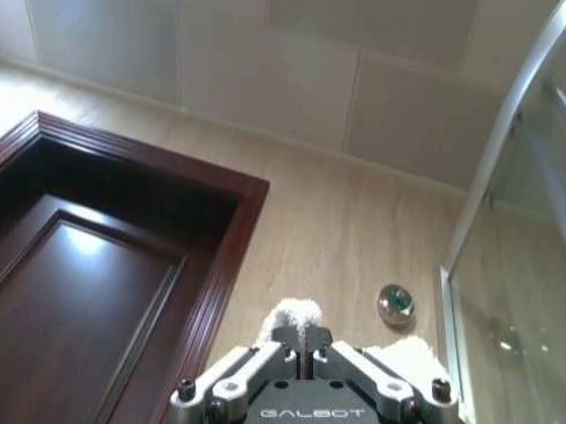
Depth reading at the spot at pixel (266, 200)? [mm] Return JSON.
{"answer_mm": 1169}
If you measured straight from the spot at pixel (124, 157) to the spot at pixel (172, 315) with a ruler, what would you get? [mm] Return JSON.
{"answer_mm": 436}
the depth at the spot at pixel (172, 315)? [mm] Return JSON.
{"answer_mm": 993}
